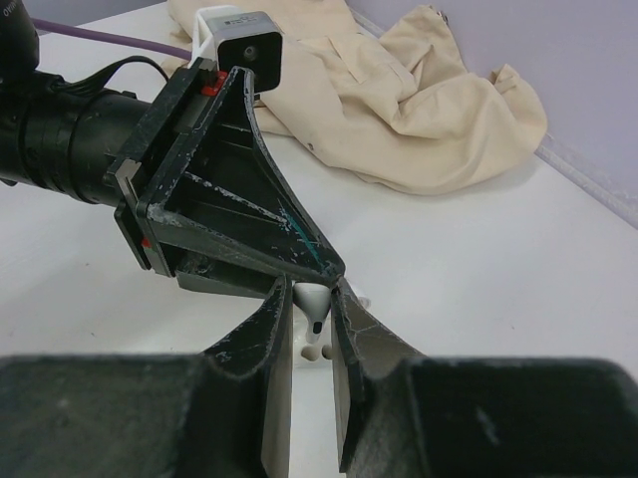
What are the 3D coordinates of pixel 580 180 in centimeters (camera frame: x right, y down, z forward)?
(33.9, -7.7, 49.9)

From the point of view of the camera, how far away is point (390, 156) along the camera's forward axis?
17.27 inches

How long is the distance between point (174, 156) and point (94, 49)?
46.8 cm

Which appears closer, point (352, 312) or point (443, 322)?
point (352, 312)

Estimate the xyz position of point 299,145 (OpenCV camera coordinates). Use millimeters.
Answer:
(-23, -114, 468)

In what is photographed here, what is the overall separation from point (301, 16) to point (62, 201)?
0.41 meters

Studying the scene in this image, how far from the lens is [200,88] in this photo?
0.19 m

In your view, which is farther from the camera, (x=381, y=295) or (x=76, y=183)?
(x=381, y=295)

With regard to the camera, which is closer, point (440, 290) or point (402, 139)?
point (440, 290)

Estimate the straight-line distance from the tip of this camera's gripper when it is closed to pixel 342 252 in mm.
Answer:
252

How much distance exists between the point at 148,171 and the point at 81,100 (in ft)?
0.19

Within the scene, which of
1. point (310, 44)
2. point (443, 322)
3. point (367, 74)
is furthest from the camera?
point (310, 44)

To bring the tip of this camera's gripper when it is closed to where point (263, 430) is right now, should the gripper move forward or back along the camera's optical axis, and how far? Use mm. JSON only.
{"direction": "back", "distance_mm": 92}

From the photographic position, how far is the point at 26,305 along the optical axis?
1.075ft

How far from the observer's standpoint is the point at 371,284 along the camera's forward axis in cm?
38.6

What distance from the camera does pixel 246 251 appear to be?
157mm

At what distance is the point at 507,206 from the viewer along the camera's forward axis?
467 millimetres

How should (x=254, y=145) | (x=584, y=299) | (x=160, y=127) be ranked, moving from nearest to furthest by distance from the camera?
(x=160, y=127)
(x=254, y=145)
(x=584, y=299)

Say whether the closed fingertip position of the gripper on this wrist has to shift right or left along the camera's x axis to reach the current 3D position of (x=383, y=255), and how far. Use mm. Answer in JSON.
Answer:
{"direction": "right", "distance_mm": 69}

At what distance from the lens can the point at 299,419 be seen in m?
0.31

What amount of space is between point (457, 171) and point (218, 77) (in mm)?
307

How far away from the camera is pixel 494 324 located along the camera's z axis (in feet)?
1.26

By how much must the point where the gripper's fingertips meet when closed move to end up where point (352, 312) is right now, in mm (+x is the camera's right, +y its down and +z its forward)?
(11, 3, -44)

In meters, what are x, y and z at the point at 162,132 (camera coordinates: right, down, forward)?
(-0.067, -0.046, 0.166)

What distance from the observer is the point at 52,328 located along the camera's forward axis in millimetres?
321

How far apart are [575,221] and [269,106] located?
0.39m

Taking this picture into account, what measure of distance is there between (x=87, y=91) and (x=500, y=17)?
48.4 centimetres
